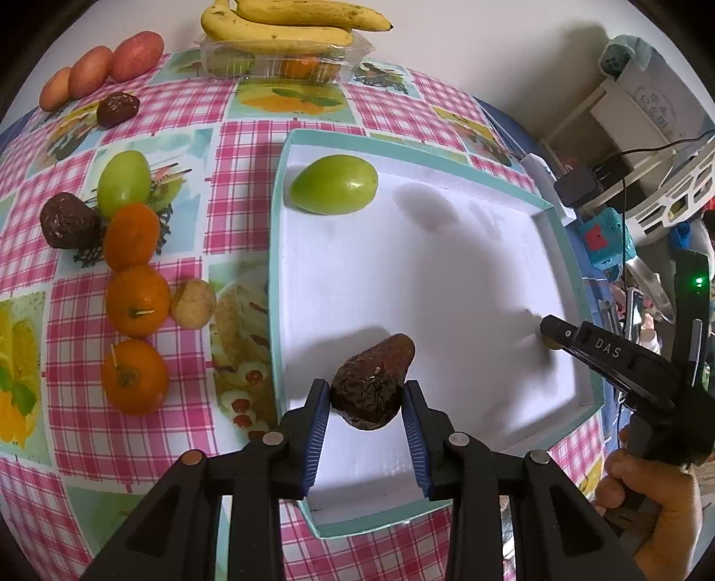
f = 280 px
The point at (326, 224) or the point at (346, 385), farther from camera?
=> point at (326, 224)
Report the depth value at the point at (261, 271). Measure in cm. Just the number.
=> 14.4
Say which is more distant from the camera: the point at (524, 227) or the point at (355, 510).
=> point at (524, 227)
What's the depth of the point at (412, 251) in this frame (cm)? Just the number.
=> 17.9
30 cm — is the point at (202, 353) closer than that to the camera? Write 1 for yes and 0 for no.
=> 1
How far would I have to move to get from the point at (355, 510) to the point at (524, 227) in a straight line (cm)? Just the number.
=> 29.3
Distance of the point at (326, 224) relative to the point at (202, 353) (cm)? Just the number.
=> 10.4
